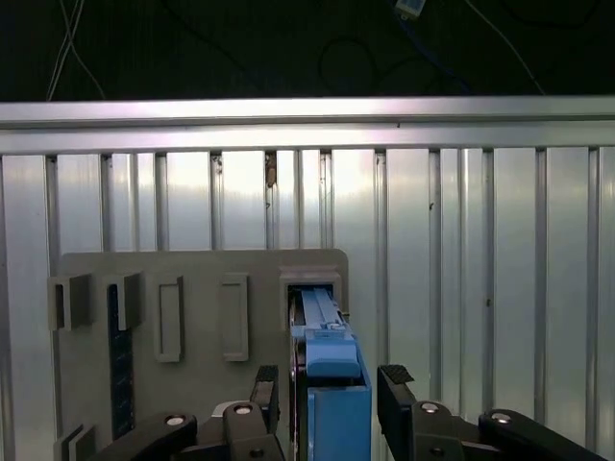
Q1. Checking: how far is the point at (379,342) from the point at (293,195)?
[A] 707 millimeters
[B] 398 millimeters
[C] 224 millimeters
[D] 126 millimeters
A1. [D] 126 millimeters

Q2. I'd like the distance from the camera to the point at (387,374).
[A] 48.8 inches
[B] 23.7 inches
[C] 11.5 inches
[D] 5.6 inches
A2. [D] 5.6 inches

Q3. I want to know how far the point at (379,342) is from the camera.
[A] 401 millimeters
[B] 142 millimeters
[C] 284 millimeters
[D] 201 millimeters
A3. [C] 284 millimeters

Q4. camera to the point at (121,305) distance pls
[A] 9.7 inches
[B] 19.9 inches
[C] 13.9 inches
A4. [A] 9.7 inches

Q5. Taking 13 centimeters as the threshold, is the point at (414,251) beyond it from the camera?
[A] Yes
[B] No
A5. [A] Yes

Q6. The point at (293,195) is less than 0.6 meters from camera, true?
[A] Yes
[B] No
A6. [A] Yes

